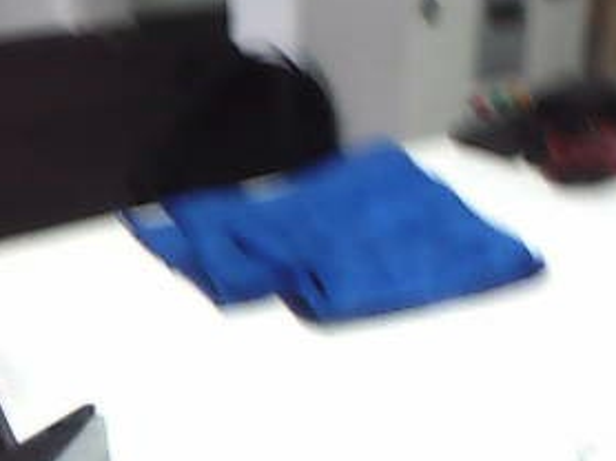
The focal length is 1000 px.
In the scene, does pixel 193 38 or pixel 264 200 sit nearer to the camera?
pixel 264 200

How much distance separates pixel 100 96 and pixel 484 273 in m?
3.024

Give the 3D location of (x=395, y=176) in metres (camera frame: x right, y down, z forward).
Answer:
(0.065, -0.041, 0.751)

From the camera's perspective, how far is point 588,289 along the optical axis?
639mm

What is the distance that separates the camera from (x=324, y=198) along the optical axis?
72.5 cm

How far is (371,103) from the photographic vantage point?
205.4 centimetres

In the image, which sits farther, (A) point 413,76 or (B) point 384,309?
(A) point 413,76

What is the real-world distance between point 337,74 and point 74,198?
0.935 metres

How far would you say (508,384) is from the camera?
1.799 ft

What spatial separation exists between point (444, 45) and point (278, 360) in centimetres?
137.4

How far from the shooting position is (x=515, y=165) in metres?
0.822

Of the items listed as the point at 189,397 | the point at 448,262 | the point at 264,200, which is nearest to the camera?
the point at 189,397

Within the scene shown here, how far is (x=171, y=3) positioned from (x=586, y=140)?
3.845 meters

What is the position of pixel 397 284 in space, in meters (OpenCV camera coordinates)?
(0.053, 0.032, 0.594)

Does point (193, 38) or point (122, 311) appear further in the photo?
point (193, 38)

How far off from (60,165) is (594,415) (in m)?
2.615

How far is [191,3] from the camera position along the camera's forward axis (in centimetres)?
445.2

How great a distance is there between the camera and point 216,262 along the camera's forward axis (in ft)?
2.155

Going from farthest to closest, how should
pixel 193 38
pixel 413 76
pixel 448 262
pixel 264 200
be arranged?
pixel 193 38 > pixel 413 76 > pixel 264 200 > pixel 448 262

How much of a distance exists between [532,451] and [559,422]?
0.093 ft

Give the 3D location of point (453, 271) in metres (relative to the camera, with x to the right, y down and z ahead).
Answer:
(0.089, 0.025, 0.614)

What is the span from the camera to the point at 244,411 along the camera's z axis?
0.539m

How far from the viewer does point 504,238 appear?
0.640 m
